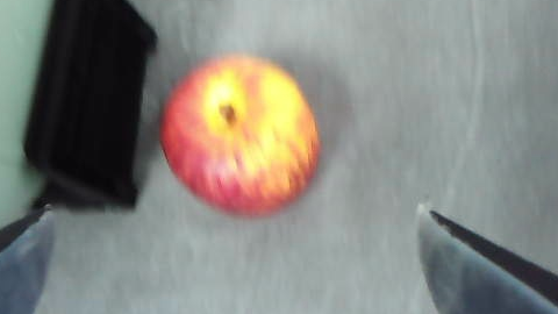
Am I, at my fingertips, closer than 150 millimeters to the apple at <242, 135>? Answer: Yes
